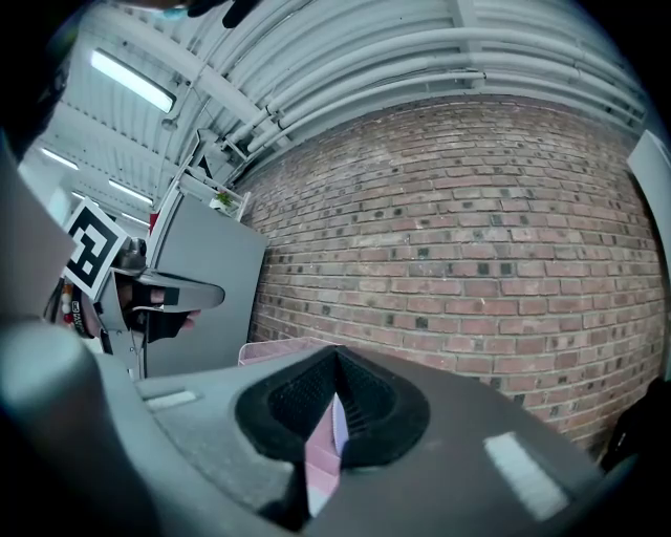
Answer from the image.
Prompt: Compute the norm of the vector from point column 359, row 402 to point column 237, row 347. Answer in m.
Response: That's roughly 0.885 m.

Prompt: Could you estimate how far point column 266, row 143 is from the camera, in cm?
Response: It's about 117.2 cm away.

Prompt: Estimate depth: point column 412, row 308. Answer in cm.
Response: It's about 47.7 cm away.

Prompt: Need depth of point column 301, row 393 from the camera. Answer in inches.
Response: Point column 301, row 393 sits about 2.7 in away.

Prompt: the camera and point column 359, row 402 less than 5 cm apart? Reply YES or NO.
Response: NO.

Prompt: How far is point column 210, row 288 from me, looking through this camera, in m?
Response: I'd estimate 0.151 m.

